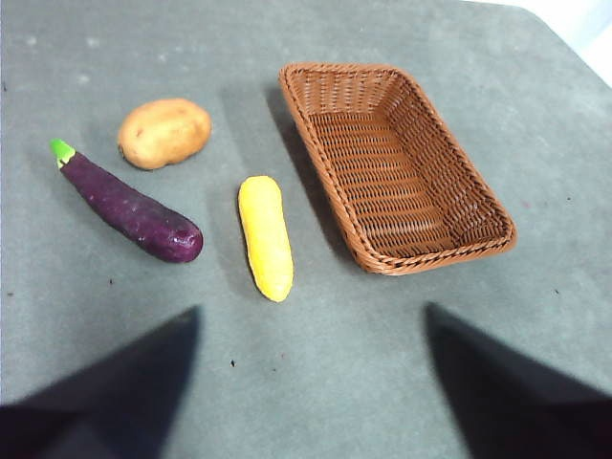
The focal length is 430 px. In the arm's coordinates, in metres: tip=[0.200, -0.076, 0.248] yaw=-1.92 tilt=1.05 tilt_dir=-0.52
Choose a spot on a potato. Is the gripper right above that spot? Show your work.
Potato: at (164, 131)
Where the gripper would land: below the picture
Gap right in the picture ≈ -0.095 m
Gap up in the picture ≈ 0.272 m
Picture right, in the arm's axes = (cos(yaw), sin(yaw)) = (cos(-1.92), sin(-1.92)) = (-0.342, -0.940)
Picture up, in the arm's axes = (-sin(yaw), cos(yaw)) = (0.940, -0.342)
Move = gap right × picture right + gap up × picture up = -0.095 × (-0.342, -0.940) + 0.272 × (0.940, -0.342) = (0.288, -0.004) m
Goal = tip + move = (0.200, -0.076) + (0.288, -0.004) = (0.488, -0.080) m
Distance to move = √(0.288² + (-0.004)²) = 0.288 m
Lined up (within 0.02 m)? 0.288 ≥ 0.02, so no
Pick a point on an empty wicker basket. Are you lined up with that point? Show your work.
Empty wicker basket: at (484, 212)
Where the gripper would land: below the picture
Gap right in the picture ≈ 0.247 m
Gap up in the picture ≈ 0.246 m
Picture right, in the arm's axes = (cos(yaw), sin(yaw)) = (cos(-1.92), sin(-1.92)) = (-0.342, -0.940)
Picture up, in the arm's axes = (-sin(yaw), cos(yaw)) = (0.940, -0.342)
Move = gap right × picture right + gap up × picture up = 0.247 × (-0.342, -0.940) + 0.246 × (0.940, -0.342) = (0.147, -0.316) m
Goal = tip + move = (0.200, -0.076) + (0.147, -0.316) = (0.347, -0.392) m
Distance to move = √(0.147² + (-0.316)²) = 0.349 m
Lined up (within 0.02 m)? 0.349 ≥ 0.02, so no
